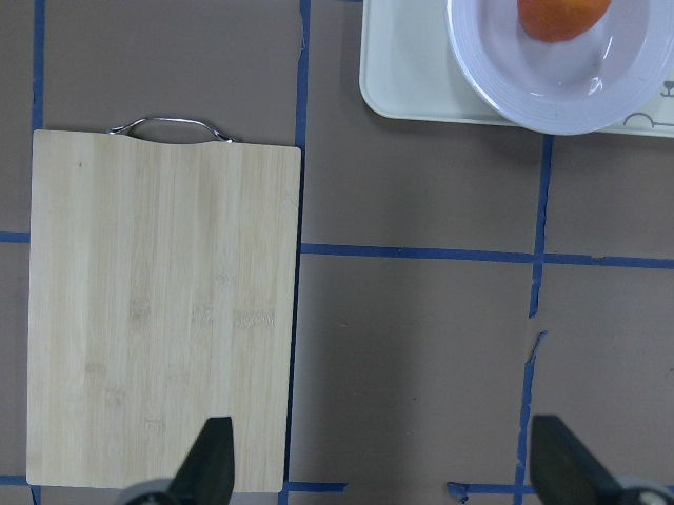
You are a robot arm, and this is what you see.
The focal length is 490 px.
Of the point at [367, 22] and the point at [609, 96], the point at [609, 96] is higher.
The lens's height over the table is 0.473 metres.
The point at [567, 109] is 0.029 metres above the table.
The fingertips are 0.318 metres off the table.
